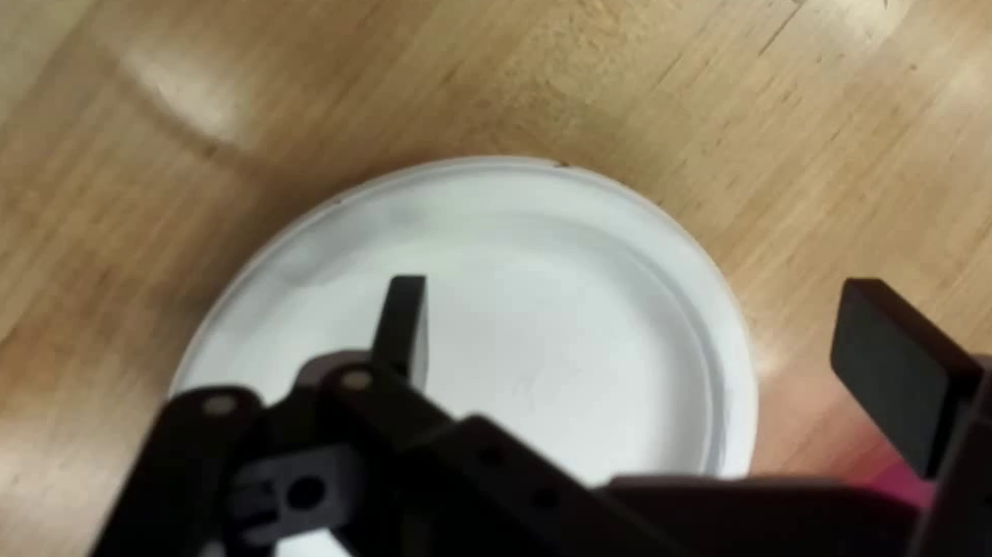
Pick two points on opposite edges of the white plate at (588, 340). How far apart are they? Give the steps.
Real size ≈ 12.5 cm
Edge pixels: (258, 253), (750, 362)
Apparent size = √((750 − 258)² + (362 − 253)²) = 504 px
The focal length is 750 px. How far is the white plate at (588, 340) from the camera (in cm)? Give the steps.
Distance from the camera = focal length × real size ÷ apparent size = 750 × 12.5 ÷ 504 = 18.6 cm
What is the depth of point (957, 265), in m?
0.231
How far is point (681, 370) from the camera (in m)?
0.199
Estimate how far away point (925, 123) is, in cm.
21.3
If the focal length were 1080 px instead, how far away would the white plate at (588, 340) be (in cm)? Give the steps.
Distance from the camera = focal length × real size ÷ apparent size = 1080 × 12.5 ÷ 504 = 26.8 cm
